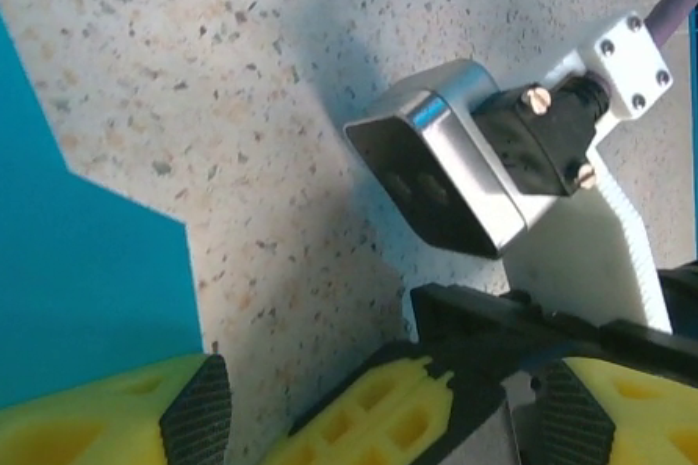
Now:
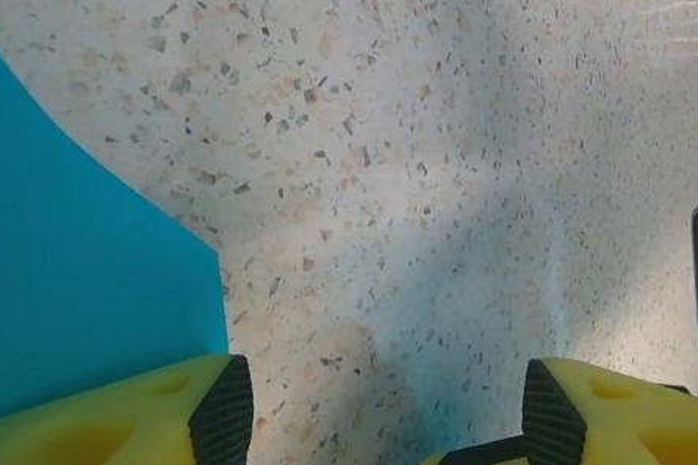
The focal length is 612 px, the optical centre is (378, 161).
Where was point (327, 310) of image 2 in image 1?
[262, 201]
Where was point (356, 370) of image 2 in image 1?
[291, 257]
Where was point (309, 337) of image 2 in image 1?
[245, 220]
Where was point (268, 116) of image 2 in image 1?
[203, 29]
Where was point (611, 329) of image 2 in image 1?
hidden
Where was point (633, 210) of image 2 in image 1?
hidden
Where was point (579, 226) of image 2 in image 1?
hidden
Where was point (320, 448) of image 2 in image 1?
[258, 318]
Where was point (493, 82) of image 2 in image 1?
[420, 25]
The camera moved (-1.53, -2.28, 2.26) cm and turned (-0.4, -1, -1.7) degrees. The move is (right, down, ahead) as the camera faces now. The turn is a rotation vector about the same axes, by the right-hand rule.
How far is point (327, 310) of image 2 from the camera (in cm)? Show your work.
Same point in image 1: (262, 201)
Lens distortion: small
With the camera's turn undone = (262, 201) rotated by (0.4, 1, 1.7) degrees = (272, 193)
Parallax in y = 193 - 310 = -117 px
Pixels from centre = 193 - 161 = 32 px
Depth = (focal length * move down - pixels from centre * move ahead) / parallax = (612 * (-2.28) - 32 * 2.26) / (-117) = (-1395.36 - 72.32) / (-117) = -1467.68 / (-117) = 12.5 cm
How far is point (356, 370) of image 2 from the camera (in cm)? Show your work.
Same point in image 1: (291, 257)
Lens distortion: small
With the camera's turn undone = (291, 257) rotated by (0.4, 1, 1.7) degrees = (299, 250)
Parallax in y = 250 - 370 = -120 px
Pixels from centre = 250 - 161 = 89 px
Depth = (focal length * move down - pixels from centre * move ahead) / parallax = (612 * (-2.28) - 89 * 2.26) / (-120) = (-1395.36 - 201.14) / (-120) = -1596.5 / (-120) = 13.3 cm
